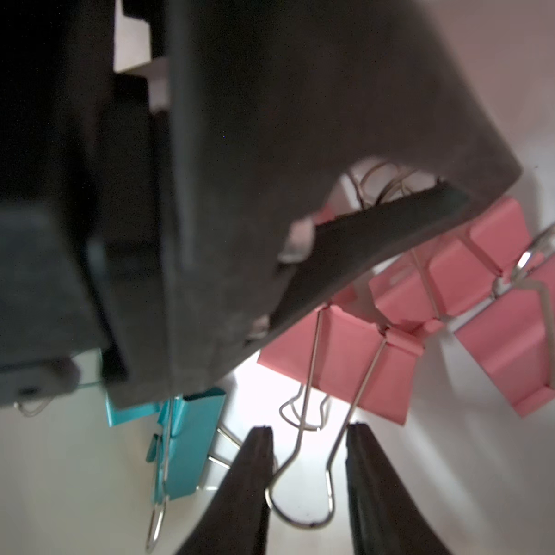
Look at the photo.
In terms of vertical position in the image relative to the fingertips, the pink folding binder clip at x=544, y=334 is further up.
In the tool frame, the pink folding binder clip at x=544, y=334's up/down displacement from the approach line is 0.034 meters up.
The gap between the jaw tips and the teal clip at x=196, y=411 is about 0.058 meters.
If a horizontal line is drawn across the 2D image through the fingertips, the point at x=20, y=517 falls below it.
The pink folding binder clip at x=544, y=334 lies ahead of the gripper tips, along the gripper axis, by 0.009 meters.
